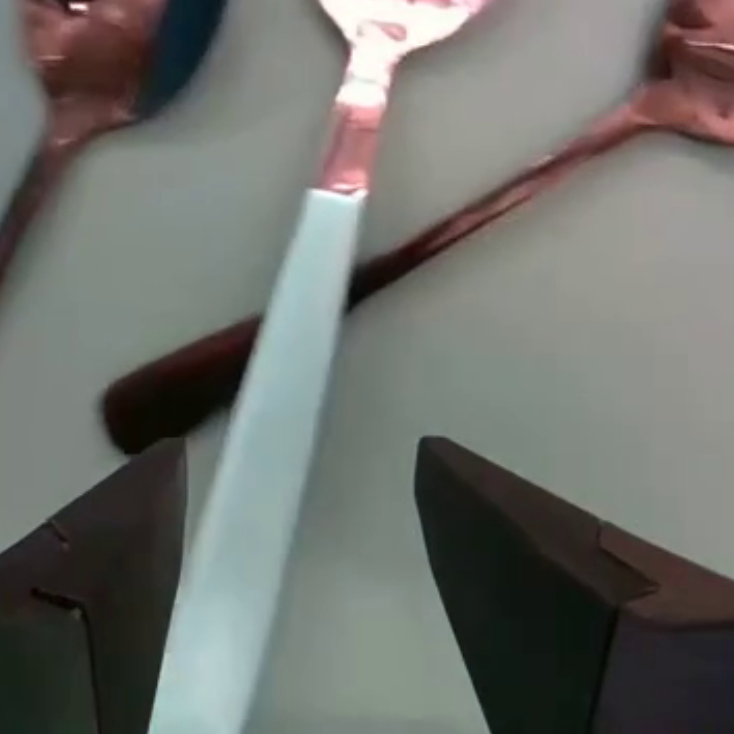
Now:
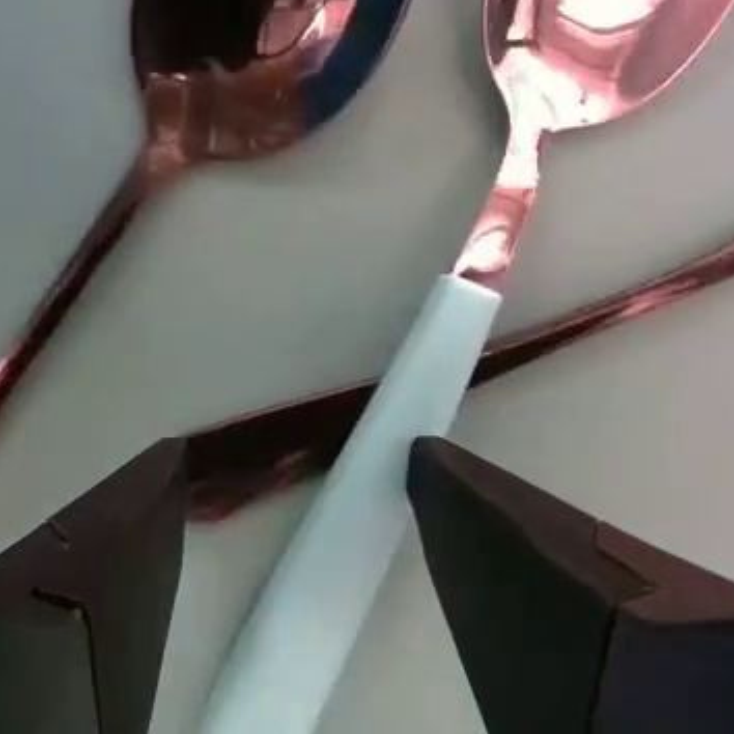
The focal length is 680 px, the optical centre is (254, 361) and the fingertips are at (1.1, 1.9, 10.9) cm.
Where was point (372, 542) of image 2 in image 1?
[281, 469]
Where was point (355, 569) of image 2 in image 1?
[271, 503]
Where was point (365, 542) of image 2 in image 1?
[275, 471]
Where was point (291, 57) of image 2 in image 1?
[141, 23]
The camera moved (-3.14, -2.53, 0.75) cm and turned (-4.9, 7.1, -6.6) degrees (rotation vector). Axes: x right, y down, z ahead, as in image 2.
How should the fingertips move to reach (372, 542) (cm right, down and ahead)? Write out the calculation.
Same point in image 1: (281, 469)
Lens distortion: small
Corrected for the turn = (281, 469) rotated by (4.9, -7.1, 6.6) degrees = (188, 408)
Parallax in x = 188 − 372 = -184 px
Pixels from centre = 188 − 254 = -66 px
Depth = (focal length × move right − pixels from centre × move ahead) ÷ parallax = (680 × (-3.14) − (-66) × 0.75) ÷ (-184) = (-2135.2 − (-49.5)) ÷ (-184) = -2085.7 ÷ (-184) = 11.3 cm
Right of the camera = (x − centre x) × depth ÷ focal length = (372 − 254) × 11.3 ÷ 680 = 2.0 cm
Down from the camera = (y − centre y) × depth ÷ focal length = (542 − 361) × 11.3 ÷ 680 = 3.0 cm
Offset = (right, down, depth) − fingertips = (2.0, 3.0, 11.3) − (1.1, 1.9, 10.9) = (0.9, 1.1, 0.4) cm
Between the fingers? maybe
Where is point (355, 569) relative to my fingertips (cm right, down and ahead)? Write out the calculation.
Same point in image 1: (271, 503)
Lens distortion: small
Corrected for the turn = (271, 503) rotated by (4.9, -7.1, 6.6) degrees = (174, 440)
Parallax in x = 174 − 355 = -181 px
Pixels from centre = 174 − 254 = -80 px
Depth = (focal length × move right − pixels from centre × move ahead) ÷ parallax = (680 × (-3.14) − (-80) × 0.75) ÷ (-181) = (-2135.2 − (-60)) ÷ (-181) = -2075.2 ÷ (-181) = 11.5 cm
Right of the camera = (x − centre x) × depth ÷ focal length = (355 − 254) × 11.5 ÷ 680 = 1.7 cm
Down from the camera = (y − centre y) × depth ÷ focal length = (569 − 361) × 11.5 ÷ 680 = 3.5 cm
Offset = (right, down, depth) − fingertips = (1.7, 3.5, 11.5) − (1.1, 1.9, 10.9) = (0.6, 1.6, 0.6) cm
Between the fingers? maybe
